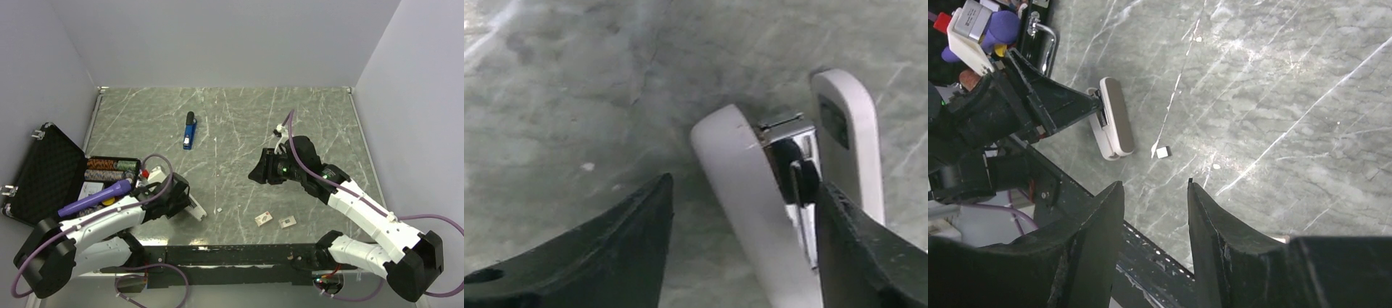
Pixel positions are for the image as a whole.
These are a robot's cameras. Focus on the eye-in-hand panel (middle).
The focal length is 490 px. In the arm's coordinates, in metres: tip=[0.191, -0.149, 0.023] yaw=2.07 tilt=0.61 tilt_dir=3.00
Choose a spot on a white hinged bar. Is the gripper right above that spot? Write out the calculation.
White hinged bar: pixel (758, 228)
Spot straight below the gripper: (742, 187)
Gap right in the picture: about 0.000 m
Gap up in the picture: about -0.007 m
Picture right, in the arm's axes = (cos(yaw), sin(yaw)) = (cos(2.07), sin(2.07)) = (-0.479, 0.878)
Picture up, in the arm's axes = (-sin(yaw), cos(yaw)) = (-0.878, -0.479)
Move = gap right * picture right + gap up * picture up = 0.000 * (-0.479, 0.878) + (-0.007) * (-0.878, -0.479) = (0.006, 0.003) m
New position = tip + move = (0.191, -0.149) + (0.006, 0.003) = (0.197, -0.146) m
Length of the move = sqrt(0.006^2 + 0.003^2) = 0.007 m
Lined up (within 0.02 m)? 0.007 < 0.02, so yes
